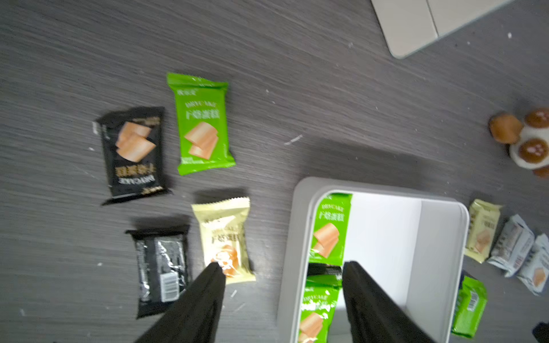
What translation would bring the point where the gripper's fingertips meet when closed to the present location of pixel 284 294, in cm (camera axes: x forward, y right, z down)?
(11.5, 0.8, 8.0)

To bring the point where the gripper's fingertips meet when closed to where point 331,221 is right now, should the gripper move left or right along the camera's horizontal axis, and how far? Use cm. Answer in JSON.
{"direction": "right", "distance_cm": 5.7}

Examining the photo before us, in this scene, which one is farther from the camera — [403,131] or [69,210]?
[403,131]

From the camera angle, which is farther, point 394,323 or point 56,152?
point 56,152

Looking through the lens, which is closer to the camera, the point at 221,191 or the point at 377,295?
the point at 377,295

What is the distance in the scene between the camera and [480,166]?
0.925ft

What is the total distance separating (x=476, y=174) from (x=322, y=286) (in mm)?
281

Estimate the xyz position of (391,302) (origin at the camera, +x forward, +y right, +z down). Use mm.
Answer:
(68, 41, 45)

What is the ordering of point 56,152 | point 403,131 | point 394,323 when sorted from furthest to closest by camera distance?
point 403,131 → point 56,152 → point 394,323

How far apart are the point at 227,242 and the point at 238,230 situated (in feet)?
0.05

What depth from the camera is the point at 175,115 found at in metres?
0.19

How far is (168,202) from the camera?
19.3 cm

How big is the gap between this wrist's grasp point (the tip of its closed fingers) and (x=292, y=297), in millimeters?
111

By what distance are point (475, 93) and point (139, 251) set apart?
1.485 ft

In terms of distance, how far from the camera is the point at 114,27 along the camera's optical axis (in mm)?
171

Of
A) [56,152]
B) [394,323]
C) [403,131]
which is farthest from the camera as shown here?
[403,131]

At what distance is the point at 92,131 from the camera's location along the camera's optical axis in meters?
0.17

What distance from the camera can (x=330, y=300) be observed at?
196 mm

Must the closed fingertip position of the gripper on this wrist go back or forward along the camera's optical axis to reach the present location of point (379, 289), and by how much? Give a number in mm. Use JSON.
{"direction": "back", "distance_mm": 22}

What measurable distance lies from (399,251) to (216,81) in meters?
0.30

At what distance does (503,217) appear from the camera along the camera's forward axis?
298mm

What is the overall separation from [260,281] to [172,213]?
12.0 centimetres

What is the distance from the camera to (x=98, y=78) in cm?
17.1

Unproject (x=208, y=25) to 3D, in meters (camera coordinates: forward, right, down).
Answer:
(0.187, -0.067, -0.129)

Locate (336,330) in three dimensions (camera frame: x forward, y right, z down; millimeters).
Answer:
(237, 74, 190)

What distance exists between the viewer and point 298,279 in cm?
17.2

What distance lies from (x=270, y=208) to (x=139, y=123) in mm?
147
